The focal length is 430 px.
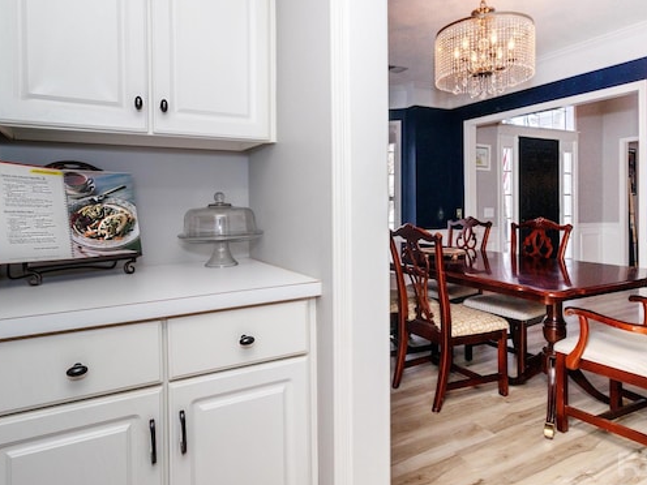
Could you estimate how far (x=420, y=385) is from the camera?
271cm

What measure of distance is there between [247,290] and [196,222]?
0.55 metres

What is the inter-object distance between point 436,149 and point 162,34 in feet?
13.7

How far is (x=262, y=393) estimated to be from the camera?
1259mm

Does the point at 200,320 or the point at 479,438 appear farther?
the point at 479,438

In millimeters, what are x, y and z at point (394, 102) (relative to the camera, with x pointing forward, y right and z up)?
(5057, 848, 1673)

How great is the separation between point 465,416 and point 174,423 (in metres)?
1.66

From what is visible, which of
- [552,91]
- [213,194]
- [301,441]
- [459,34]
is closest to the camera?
[301,441]

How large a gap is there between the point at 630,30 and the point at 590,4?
2.20 ft

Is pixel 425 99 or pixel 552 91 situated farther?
pixel 425 99

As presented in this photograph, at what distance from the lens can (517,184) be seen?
549cm

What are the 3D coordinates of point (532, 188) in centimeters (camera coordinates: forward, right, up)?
(559, 275, 71)

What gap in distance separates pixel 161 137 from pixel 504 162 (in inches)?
194

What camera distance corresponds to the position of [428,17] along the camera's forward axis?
10.6 ft

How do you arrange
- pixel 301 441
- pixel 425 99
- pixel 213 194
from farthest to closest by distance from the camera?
pixel 425 99, pixel 213 194, pixel 301 441

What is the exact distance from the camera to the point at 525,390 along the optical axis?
8.51 ft

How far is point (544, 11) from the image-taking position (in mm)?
3096

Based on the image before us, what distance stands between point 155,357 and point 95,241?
59cm

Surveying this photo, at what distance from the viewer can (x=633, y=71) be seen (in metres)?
3.40

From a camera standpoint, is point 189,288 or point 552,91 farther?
point 552,91

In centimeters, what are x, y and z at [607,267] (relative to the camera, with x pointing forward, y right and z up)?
(261, 173, -15)

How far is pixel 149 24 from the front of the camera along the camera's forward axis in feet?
4.44

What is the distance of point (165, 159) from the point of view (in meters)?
1.72
